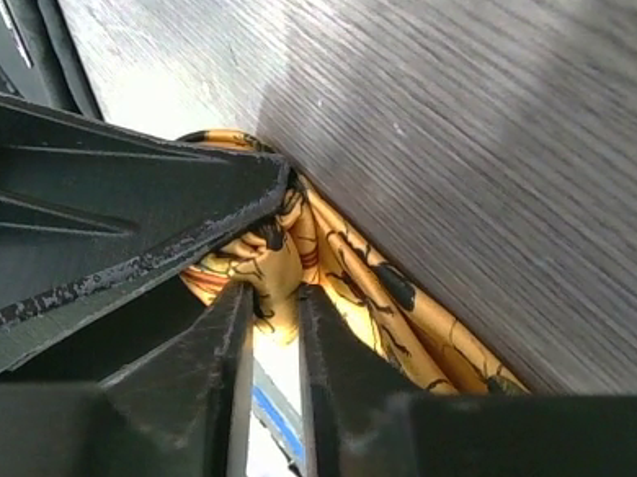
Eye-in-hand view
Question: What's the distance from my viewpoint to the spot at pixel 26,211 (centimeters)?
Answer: It's roughly 14 cm from the lens.

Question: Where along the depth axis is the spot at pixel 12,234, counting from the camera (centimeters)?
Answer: Roughly 14 cm from the viewpoint.

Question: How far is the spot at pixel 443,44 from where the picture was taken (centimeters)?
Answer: Looks like 9 cm.

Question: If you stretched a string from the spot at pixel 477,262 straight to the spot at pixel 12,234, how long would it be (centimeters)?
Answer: About 10 cm.

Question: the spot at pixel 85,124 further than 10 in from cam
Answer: no

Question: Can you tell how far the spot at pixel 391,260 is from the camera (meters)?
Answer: Maybe 0.13 m.

